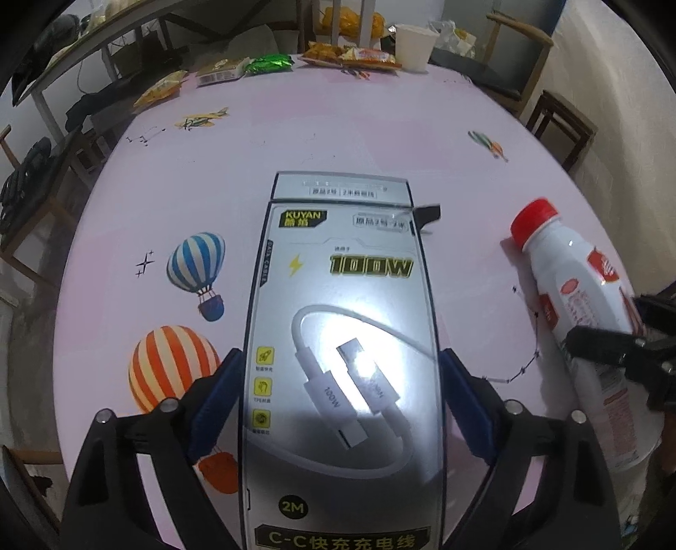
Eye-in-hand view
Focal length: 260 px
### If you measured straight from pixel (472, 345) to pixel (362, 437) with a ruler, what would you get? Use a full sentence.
The actual distance between pixel (472, 345) and pixel (362, 437) is close to 8.2 centimeters.

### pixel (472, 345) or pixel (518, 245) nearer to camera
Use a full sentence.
Between pixel (472, 345) and pixel (518, 245), the one that comes first in depth is pixel (472, 345).

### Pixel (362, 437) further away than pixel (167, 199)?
no

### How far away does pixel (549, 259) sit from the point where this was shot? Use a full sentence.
The z-distance from the camera to pixel (549, 259) is 12.3 centimeters.

